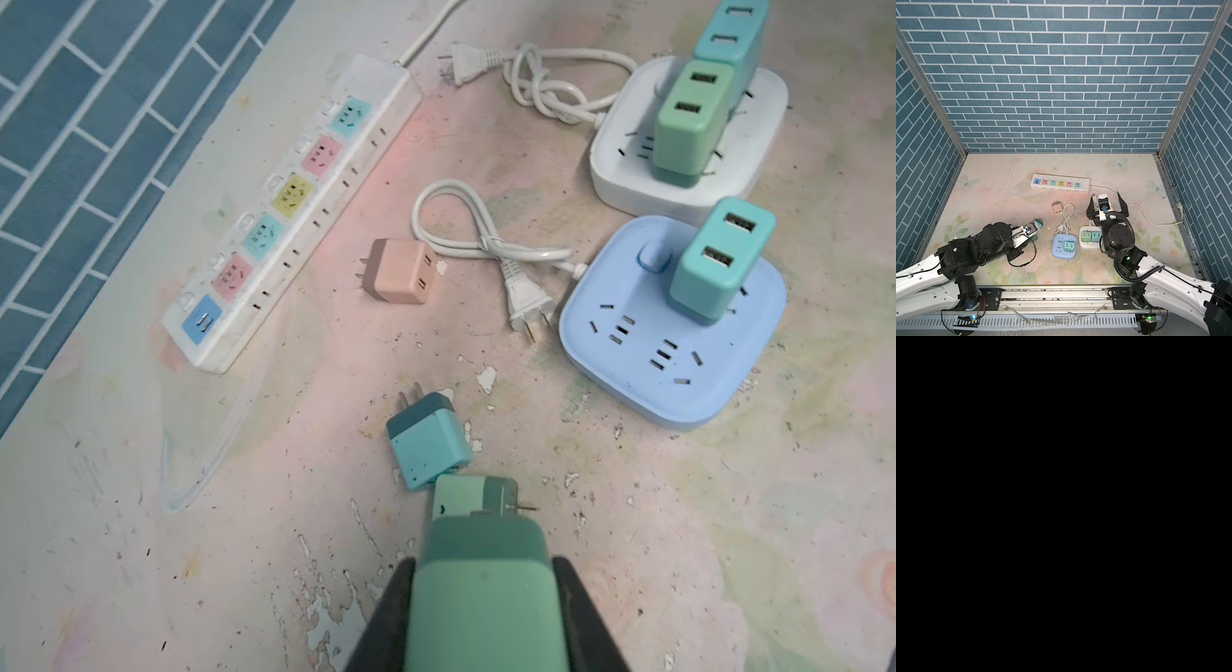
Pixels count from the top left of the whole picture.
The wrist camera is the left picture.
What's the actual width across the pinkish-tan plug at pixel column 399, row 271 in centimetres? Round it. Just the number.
5
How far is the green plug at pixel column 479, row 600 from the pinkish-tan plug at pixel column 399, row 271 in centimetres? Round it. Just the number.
26
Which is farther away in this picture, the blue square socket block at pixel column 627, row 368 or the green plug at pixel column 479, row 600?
blue square socket block
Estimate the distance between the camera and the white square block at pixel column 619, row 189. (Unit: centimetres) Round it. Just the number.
27
